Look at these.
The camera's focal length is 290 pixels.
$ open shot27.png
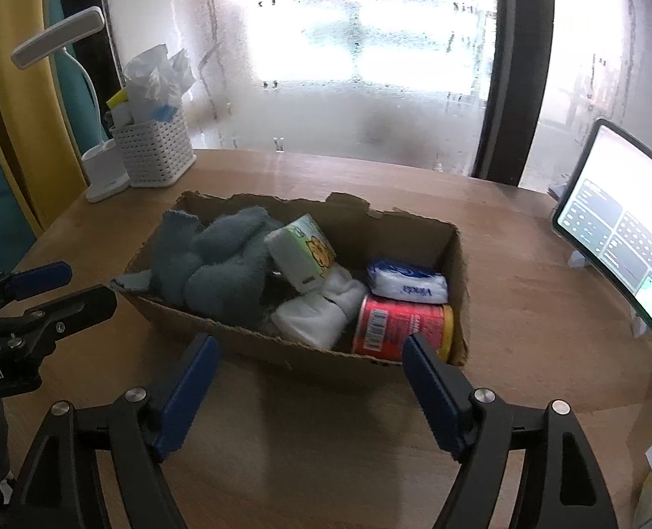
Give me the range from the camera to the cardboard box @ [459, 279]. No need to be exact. 7in
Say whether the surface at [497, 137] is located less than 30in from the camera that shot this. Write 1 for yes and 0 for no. 1
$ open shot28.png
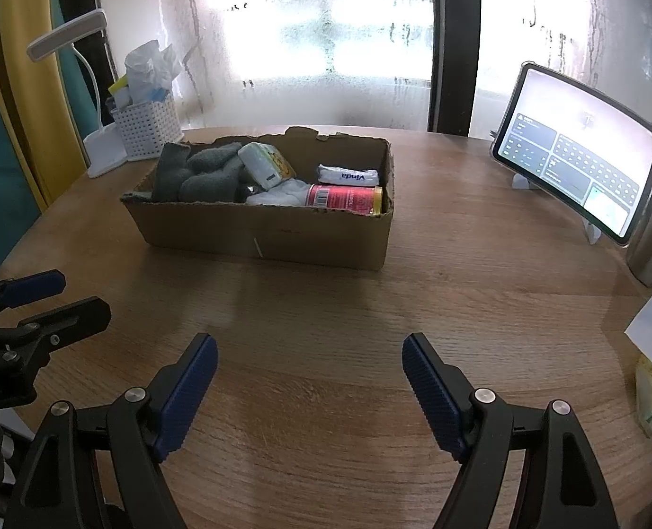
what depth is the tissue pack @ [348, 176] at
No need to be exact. 10in
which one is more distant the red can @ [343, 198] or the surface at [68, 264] the surface at [68, 264]
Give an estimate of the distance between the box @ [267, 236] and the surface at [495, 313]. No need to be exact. 8in
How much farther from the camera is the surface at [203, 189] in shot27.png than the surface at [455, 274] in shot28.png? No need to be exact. 5in
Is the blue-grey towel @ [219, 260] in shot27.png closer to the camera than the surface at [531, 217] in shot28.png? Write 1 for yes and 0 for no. 1
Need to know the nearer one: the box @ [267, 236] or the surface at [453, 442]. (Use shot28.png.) the surface at [453, 442]
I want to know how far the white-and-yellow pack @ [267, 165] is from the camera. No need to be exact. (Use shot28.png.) 10in
